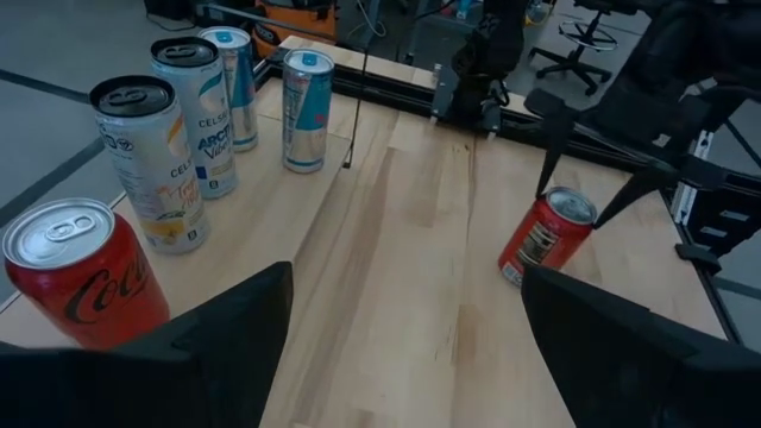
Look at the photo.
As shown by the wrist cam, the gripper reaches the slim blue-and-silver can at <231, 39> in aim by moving up.
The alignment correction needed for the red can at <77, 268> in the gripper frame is 18 cm left and 4 cm down.
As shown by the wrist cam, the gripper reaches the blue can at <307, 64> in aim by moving up.
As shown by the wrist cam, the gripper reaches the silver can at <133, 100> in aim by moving up.
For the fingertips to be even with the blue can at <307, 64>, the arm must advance 32 cm.
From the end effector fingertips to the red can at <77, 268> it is 21 cm.
